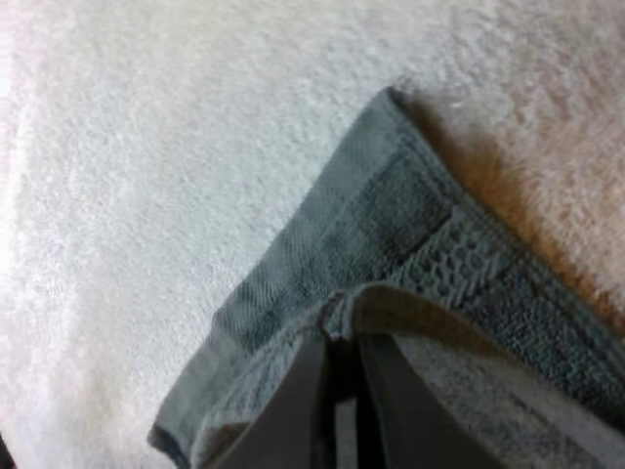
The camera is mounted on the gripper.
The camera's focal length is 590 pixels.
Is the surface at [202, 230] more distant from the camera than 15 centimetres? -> yes
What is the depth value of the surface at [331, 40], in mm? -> about 212 millimetres
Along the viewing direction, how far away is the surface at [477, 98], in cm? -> about 18.0 centimetres
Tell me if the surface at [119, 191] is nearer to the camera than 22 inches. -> yes
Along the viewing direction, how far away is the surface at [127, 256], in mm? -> about 356 millimetres
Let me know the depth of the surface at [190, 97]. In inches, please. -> about 10.8 inches
